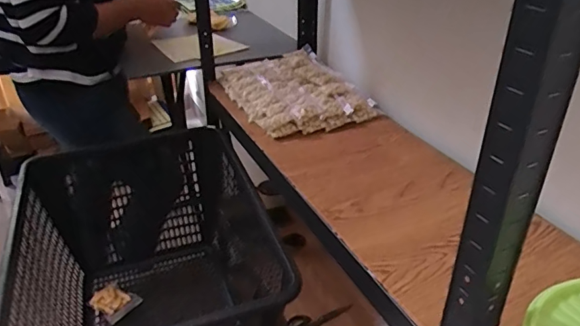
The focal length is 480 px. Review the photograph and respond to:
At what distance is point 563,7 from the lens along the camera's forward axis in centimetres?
31.0

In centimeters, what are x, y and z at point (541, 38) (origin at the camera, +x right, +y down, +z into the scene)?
(17.1, -8.4, 32.4)

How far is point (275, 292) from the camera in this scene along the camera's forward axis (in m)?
0.682

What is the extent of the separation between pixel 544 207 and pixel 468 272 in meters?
0.344

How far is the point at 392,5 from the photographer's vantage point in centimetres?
113.9

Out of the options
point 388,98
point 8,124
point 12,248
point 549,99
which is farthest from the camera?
point 8,124

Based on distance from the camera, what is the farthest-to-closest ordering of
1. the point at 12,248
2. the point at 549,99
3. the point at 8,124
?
the point at 8,124, the point at 12,248, the point at 549,99

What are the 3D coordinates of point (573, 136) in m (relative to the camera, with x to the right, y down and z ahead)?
(0.409, -0.038, 0.690)

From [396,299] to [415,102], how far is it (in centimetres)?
70.4

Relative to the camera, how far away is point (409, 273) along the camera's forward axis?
0.637 m

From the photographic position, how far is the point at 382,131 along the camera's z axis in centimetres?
98.8

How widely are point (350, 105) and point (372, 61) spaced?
0.235 meters

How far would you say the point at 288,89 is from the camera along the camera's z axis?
110.5cm

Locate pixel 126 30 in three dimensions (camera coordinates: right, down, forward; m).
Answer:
(-0.443, -0.361, 1.299)

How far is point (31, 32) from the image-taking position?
3.666ft

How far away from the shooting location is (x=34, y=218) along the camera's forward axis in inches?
37.36

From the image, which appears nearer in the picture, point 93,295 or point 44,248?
point 44,248

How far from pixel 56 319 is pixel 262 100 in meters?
0.589

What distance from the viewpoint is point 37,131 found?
241.4 centimetres

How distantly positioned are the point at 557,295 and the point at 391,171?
0.417m

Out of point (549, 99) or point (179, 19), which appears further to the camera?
point (179, 19)

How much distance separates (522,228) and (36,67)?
1.197 metres
